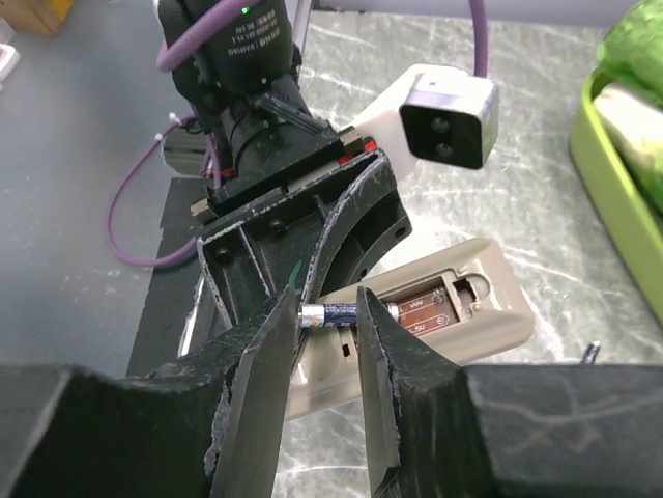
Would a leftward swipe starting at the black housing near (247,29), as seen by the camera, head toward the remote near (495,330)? No.
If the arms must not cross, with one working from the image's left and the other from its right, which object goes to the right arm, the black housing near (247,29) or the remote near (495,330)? The remote.
